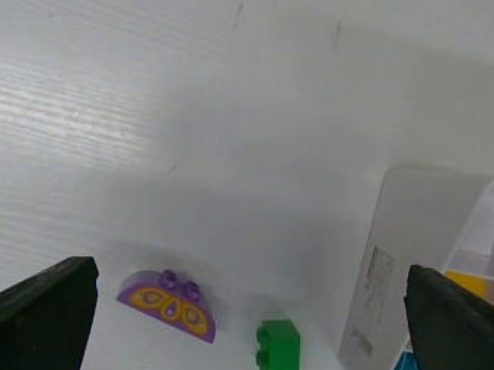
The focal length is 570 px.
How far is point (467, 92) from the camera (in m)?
0.386
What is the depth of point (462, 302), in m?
0.112
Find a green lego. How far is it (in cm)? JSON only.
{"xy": [279, 337], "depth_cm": 35.3}
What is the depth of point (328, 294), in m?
0.387
